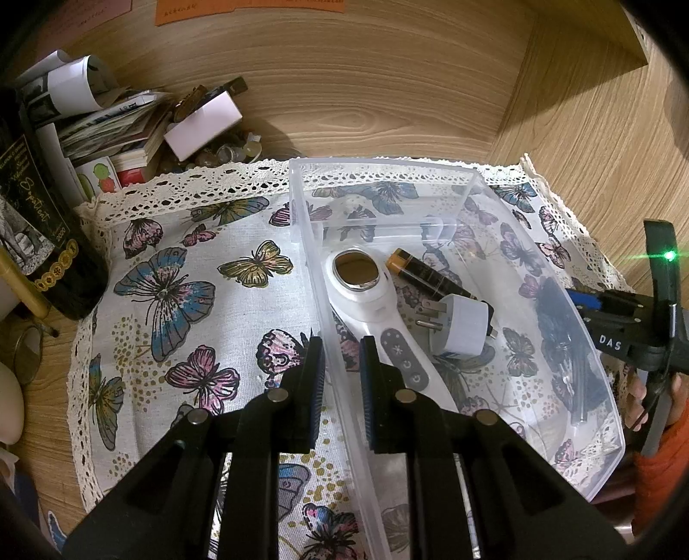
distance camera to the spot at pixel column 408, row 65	10.1 in
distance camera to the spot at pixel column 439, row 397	5.3 in
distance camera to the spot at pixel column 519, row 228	6.7 in
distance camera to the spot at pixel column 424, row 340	6.9 in
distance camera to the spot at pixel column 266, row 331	6.5 in
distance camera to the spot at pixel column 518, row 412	5.9 in
